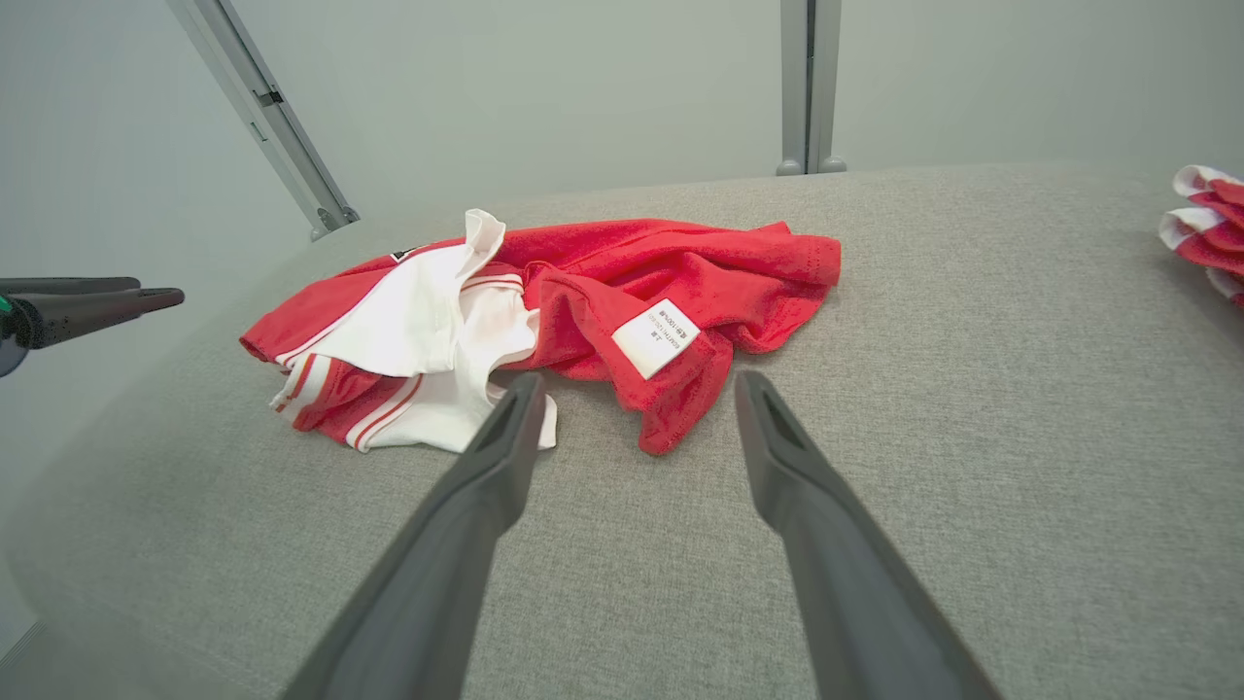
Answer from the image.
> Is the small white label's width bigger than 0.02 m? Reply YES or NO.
YES
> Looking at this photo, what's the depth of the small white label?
Roughly 0.215 m
